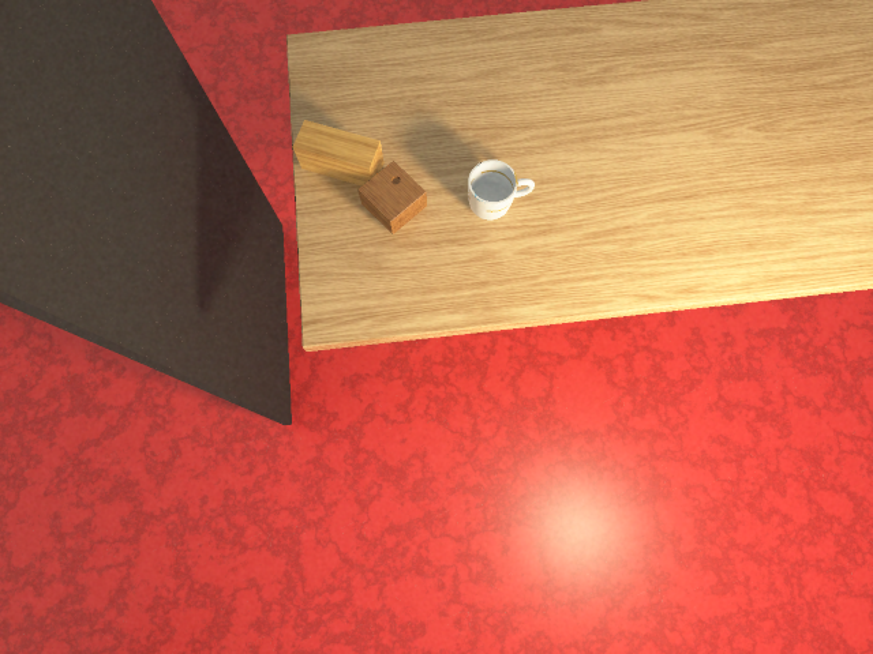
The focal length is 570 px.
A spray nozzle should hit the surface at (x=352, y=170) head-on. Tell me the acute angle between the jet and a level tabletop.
1 deg
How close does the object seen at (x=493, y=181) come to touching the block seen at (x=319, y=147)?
0.144 meters
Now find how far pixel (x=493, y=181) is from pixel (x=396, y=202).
0.162 meters
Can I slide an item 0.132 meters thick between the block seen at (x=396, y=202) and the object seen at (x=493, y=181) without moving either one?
no
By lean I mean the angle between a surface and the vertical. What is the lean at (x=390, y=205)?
90 deg
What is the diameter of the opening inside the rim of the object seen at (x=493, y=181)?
0.067 meters
